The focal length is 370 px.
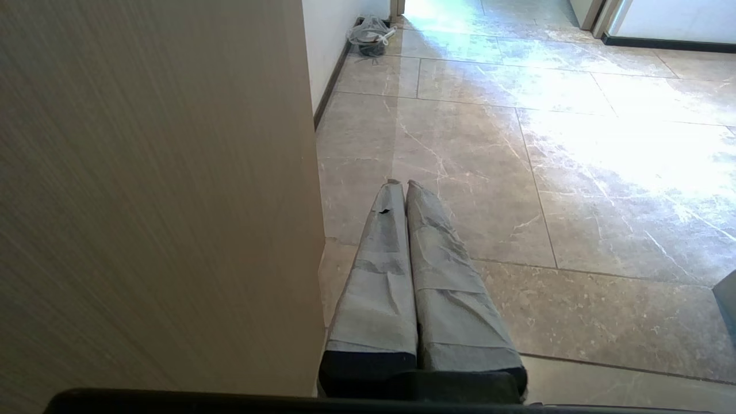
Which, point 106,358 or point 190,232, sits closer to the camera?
point 106,358

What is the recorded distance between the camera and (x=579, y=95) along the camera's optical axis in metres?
1.64

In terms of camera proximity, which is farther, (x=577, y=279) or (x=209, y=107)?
(x=577, y=279)

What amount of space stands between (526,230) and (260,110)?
0.92 meters

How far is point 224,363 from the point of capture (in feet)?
1.11

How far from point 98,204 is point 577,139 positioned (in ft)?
5.10

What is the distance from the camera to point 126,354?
0.685ft

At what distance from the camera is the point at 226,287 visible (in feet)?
1.08

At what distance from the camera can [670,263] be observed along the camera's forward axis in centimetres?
99.9

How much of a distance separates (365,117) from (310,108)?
79.3 cm

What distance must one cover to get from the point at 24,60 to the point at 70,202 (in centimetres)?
5.8

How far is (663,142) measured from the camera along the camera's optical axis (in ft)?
4.59

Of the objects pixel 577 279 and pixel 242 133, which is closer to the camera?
pixel 242 133

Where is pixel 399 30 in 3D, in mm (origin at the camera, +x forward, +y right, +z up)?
(2126, 183, 1053)

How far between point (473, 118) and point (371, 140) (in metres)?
0.44

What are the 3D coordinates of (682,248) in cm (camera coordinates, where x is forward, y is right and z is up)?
(103.6, 88.2, -9.6)

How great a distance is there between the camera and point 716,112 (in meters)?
1.57

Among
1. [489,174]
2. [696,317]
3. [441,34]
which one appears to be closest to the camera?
[696,317]

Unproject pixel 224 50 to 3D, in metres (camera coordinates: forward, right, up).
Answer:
(0.282, -0.108, 0.124)

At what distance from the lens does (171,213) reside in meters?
0.24

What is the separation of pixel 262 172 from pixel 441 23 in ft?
7.27

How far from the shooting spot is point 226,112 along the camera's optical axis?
0.966 ft

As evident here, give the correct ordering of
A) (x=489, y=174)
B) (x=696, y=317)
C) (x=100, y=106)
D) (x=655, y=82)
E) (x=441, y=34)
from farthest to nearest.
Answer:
(x=441, y=34) > (x=655, y=82) > (x=489, y=174) > (x=696, y=317) > (x=100, y=106)
